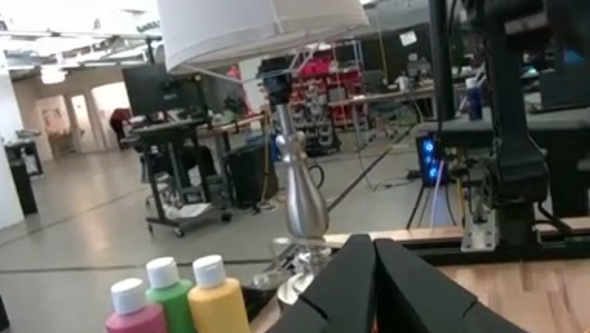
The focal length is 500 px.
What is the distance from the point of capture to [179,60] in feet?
1.63

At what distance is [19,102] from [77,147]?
69.1 cm

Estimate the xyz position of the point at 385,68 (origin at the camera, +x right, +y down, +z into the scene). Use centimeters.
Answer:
(84.4, -90.1, 456.2)

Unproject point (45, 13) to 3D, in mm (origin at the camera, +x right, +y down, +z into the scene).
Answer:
(-2360, -1456, 4874)

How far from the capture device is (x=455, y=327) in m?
0.07

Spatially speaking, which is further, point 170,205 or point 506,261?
point 170,205

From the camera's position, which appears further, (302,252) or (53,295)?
(53,295)

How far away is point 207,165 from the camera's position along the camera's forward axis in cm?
380.7

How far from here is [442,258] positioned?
0.60m

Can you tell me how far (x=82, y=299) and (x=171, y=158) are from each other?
1.22 m

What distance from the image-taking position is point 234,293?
1.538 ft

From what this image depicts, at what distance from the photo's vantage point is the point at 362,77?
4.60 meters

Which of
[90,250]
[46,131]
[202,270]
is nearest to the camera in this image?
[202,270]

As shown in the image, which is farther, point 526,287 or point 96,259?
point 96,259

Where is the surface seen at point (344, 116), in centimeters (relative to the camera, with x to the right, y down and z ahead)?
(47.8, -47.7, 475.0)

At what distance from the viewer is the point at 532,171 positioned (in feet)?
1.82

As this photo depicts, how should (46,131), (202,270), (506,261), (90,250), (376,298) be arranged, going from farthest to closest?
(46,131) > (90,250) > (506,261) > (202,270) > (376,298)

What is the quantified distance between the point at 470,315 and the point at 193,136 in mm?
3631

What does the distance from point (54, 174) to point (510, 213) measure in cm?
551.0

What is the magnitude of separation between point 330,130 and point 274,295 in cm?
410.2

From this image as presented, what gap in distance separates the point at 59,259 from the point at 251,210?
1345 mm

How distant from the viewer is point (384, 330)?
8.8 cm

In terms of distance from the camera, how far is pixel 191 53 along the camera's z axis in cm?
48.6
